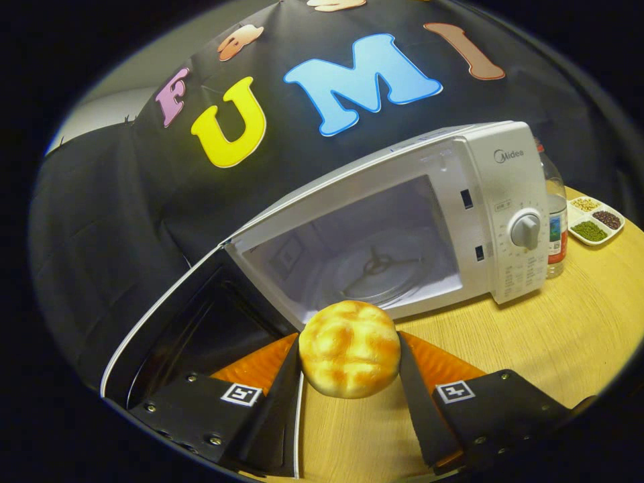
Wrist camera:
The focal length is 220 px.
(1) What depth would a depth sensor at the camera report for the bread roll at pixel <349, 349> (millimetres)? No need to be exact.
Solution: 103 mm
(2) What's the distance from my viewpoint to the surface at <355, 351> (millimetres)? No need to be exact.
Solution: 102 mm
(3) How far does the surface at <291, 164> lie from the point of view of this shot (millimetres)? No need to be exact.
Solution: 575 mm
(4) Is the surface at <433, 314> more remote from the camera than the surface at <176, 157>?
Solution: Nope
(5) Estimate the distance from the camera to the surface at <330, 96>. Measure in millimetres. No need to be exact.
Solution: 448 mm
